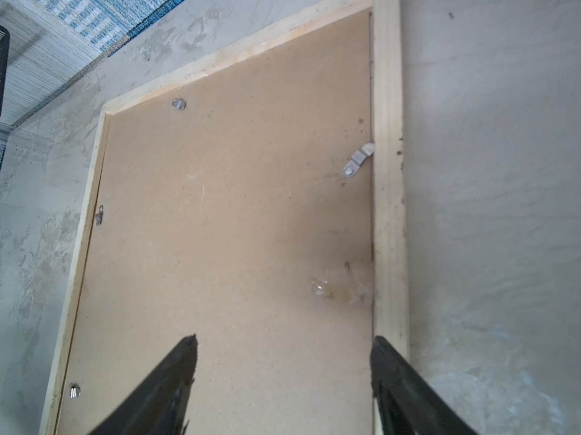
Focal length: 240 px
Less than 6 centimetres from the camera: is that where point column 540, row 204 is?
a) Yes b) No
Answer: b) No
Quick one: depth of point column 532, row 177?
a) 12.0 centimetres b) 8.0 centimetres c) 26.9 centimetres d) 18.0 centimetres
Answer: a) 12.0 centimetres
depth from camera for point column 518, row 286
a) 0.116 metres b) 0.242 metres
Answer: a) 0.116 metres
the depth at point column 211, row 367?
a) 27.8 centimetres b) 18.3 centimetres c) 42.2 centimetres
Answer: b) 18.3 centimetres
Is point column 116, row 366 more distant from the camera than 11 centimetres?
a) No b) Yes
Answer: b) Yes
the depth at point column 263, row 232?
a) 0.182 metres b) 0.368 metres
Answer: a) 0.182 metres
